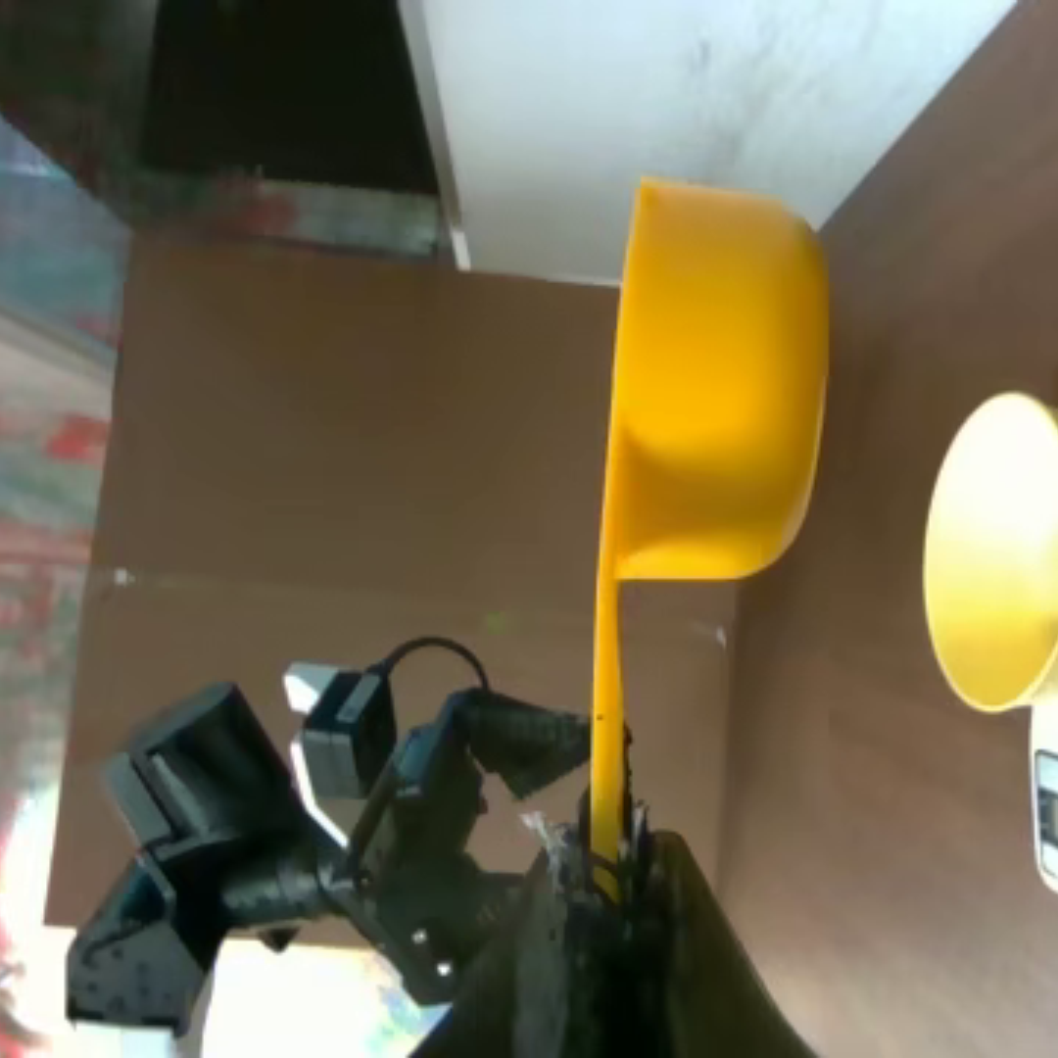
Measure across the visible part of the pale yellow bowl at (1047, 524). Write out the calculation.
Physical span ~ 9.7 cm
Opposite edges: (1052, 409), (1052, 695)
Span in pixels = 695 - 409 = 286 px
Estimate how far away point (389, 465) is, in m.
1.105
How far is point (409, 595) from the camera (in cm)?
110.1
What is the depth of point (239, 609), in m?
1.076
